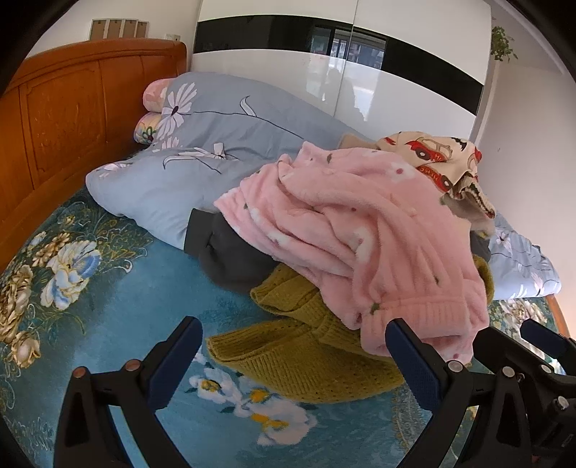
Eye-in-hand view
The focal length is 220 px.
In this image, point 120,285 is behind point 332,414 by roughly eighty-six millimetres.
Point 293,198 is at a depth of three hundred sixteen millimetres.
From where the picture was taken, point 278,277 is about two hundred ninety-eight millimetres away.
Seen from the camera, point 480,295 lies at a depth of one hundred eighty-three millimetres.
Comparing point 206,145 with point 218,423, the nearer to the camera is point 218,423.
Taking depth into account, point 332,414 and point 218,423 are one hundred forty-one millimetres apart.
